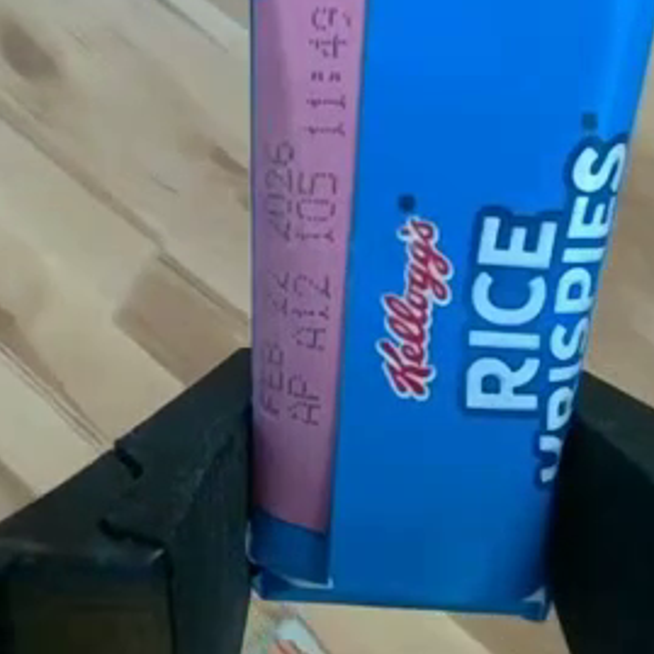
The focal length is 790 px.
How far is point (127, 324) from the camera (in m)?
0.337
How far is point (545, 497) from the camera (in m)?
0.082
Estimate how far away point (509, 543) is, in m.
0.082
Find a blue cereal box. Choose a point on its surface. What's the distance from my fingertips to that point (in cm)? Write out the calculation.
Where the fingertips would meet: pixel (399, 378), depth ≈ 10.9 cm
Blue cereal box: pixel (455, 23), depth ≈ 7.2 cm
Forward = object depth - fingertip depth = 7.2 - 10.9 = -3.7 cm
Right of the fingertips ≈ 0.2 cm
Down from the fingertips ≈ -3.9 cm
Straight-line distance = sqrt(forward^2 + right^2 + down^2) = sqrt((-3.7)^2 + 0.2^2 + (-3.9)^2) = 5.4 cm
